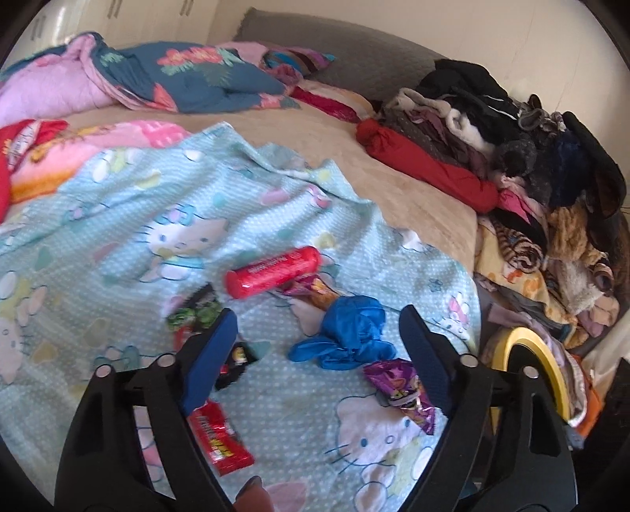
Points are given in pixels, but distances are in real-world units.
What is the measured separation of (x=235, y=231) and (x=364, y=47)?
1.53 metres

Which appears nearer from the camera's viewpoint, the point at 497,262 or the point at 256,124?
the point at 256,124

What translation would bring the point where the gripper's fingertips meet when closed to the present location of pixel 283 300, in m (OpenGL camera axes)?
(-0.029, -0.012, -0.093)

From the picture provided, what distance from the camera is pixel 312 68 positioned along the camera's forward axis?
1.17 meters

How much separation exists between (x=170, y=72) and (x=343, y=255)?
2.418 feet

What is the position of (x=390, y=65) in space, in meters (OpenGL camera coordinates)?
(0.439, 1.080, -1.060)

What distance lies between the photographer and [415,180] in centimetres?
66.2

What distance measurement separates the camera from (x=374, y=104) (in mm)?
1193

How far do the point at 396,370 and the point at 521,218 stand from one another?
83.6 cm

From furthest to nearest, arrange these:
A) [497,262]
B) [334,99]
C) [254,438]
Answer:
[334,99] → [497,262] → [254,438]

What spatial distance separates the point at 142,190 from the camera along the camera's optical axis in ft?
0.76

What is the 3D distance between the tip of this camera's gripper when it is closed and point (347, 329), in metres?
0.07

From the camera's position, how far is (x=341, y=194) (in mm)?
392

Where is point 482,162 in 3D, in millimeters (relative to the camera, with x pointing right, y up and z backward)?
(633, 334, -712)

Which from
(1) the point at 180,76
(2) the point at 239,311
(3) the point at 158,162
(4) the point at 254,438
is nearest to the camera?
(4) the point at 254,438

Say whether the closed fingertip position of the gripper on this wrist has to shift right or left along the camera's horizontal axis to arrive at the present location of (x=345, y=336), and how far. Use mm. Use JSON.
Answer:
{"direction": "right", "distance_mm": 25}

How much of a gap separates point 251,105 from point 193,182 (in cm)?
58.9

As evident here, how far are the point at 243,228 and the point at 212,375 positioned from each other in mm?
182

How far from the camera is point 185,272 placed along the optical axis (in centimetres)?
19.5

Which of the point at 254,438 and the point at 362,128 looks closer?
the point at 254,438

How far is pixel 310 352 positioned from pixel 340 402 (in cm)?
4.9

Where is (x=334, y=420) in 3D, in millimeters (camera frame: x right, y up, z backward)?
(15, -130, -152)

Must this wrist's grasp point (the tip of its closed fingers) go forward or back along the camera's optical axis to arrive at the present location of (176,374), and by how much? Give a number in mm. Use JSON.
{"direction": "back", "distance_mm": 69}

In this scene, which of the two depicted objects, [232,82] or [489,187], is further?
[489,187]

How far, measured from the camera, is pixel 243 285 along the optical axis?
0.19 meters

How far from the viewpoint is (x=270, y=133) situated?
0.58m

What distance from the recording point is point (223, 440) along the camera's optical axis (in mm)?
110
